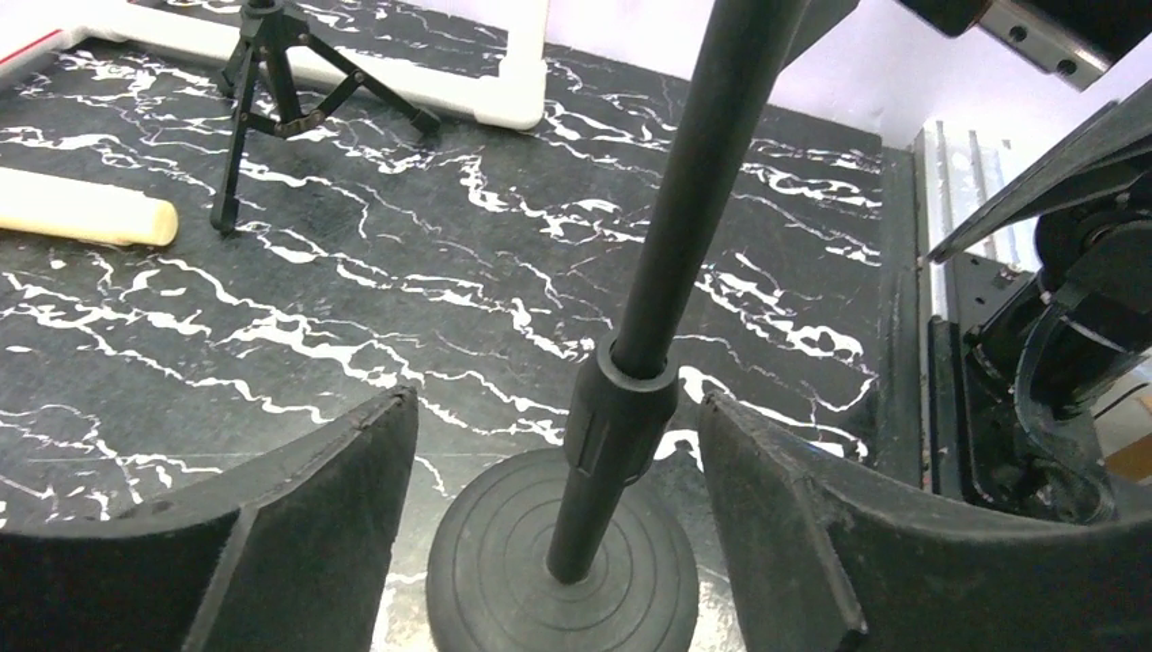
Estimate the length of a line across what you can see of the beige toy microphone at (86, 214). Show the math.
Actual span: about 3.3 cm
Edges: (82, 241), (92, 182)
Apparent span = sqrt((92 - 82)^2 + (241 - 182)^2) = 60 px
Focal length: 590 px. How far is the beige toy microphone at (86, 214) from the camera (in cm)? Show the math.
Distance from the camera = focal length * actual span / apparent span = 590 * 3.3 / 60 = 32.5 cm
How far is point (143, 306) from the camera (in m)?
0.307
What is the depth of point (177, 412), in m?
0.270
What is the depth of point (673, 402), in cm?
13.2
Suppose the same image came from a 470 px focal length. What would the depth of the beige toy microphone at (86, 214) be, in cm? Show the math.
Distance from the camera = focal length * actual span / apparent span = 470 * 3.3 / 60 = 25.9 cm
